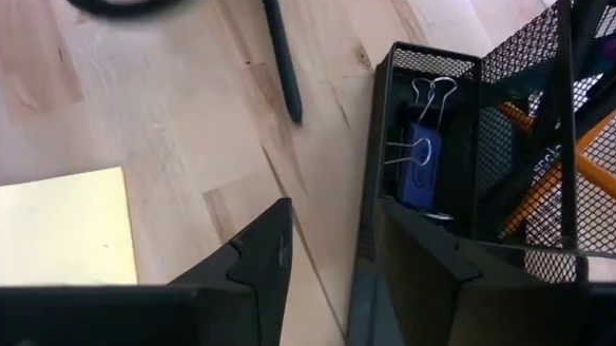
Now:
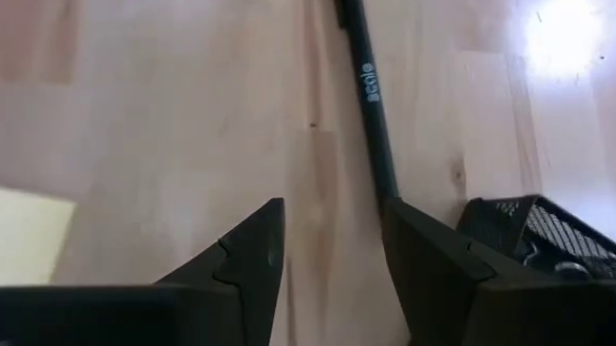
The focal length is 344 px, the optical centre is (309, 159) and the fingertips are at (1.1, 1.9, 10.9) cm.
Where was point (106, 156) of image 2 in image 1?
[126, 133]
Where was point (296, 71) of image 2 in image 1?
[222, 31]
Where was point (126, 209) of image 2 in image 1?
[153, 159]
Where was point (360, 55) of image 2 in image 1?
out of view
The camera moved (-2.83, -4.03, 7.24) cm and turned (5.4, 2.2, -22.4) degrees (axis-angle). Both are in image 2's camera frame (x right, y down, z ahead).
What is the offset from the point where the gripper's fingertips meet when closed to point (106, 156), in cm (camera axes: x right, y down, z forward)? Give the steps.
Match in image 1: (126, 133)
Lens distortion: small
With the camera's turn undone = (126, 133) rotated by (-5.4, -2.2, 22.4) degrees = (129, 94)
Parallax in y = 94 - 156 = -62 px
Pixels from centre = 94 - 159 = -65 px
Depth = (focal length · move down - pixels from centre · move ahead) / parallax = (344 · (-4.03) - (-65) · 7.24) / (-62) = (-1386.32 - (-470.6)) / (-62) = -915.72 / (-62) = 14.8 cm
Right of the camera = (x - centre x) · depth / focal length = (106 - 309) · 14.8 / 344 = -8.7 cm
Down from the camera = (y - centre y) · depth / focal length = (156 - 159) · 14.8 / 344 = -0.1 cm
From the fingertips = (right, down, depth) - fingertips = (-8.7, -0.1, 14.8) - (1.1, 1.9, 10.9) = (-9.8, -2.0, 3.9) cm
If I closed now, would that point be between the fingertips? no
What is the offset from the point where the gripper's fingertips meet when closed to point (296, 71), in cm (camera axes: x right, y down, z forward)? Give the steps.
Match in image 1: (222, 31)
Lens distortion: small
With the camera's turn undone = (222, 31) rotated by (-5.4, -2.2, 22.4) degrees = (259, 40)
Parallax in x = 259 - 296 = -37 px
Pixels from centre = 259 - 309 = -50 px
Depth = (focal length · move right - pixels from centre · move ahead) / parallax = (344 · (-2.83) - (-50) · 7.24) / (-37) = (-973.52 - (-362)) / (-37) = -611.52 / (-37) = 16.5 cm
Right of the camera = (x - centre x) · depth / focal length = (296 - 309) · 16.5 / 344 = -0.6 cm
Down from the camera = (y - centre y) · depth / focal length = (71 - 159) · 16.5 / 344 = -4.2 cm
From the fingertips = (right, down, depth) - fingertips = (-0.6, -4.2, 16.5) - (1.1, 1.9, 10.9) = (-1.7, -6.1, 5.6) cm
If I closed now, would that point be between the fingertips? no
